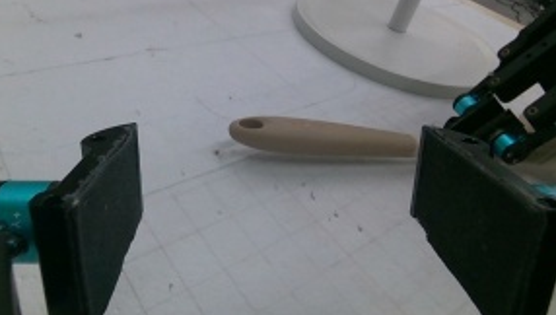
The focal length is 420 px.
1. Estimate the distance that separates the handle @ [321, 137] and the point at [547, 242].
~0.181 m.
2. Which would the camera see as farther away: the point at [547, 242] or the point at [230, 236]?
The point at [230, 236].
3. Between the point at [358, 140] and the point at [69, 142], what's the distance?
~0.166 m.
